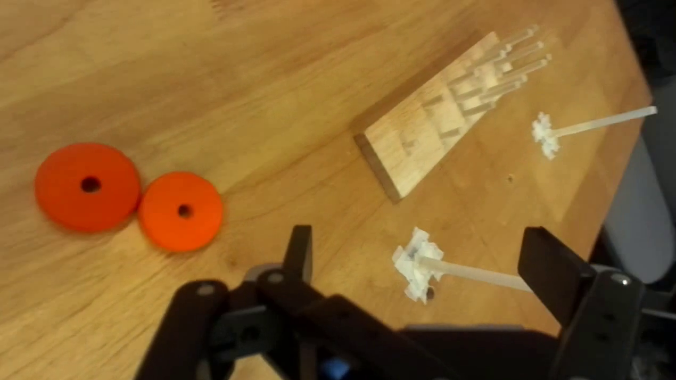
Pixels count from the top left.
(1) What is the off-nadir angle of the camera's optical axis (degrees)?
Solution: 38 deg
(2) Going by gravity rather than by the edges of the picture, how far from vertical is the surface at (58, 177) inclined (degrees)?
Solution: 89 deg
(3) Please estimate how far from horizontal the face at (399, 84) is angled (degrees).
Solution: 0 deg
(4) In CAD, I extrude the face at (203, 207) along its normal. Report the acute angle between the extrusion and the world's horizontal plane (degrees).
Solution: 88 deg
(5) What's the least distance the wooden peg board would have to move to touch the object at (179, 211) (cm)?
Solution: 10 centimetres
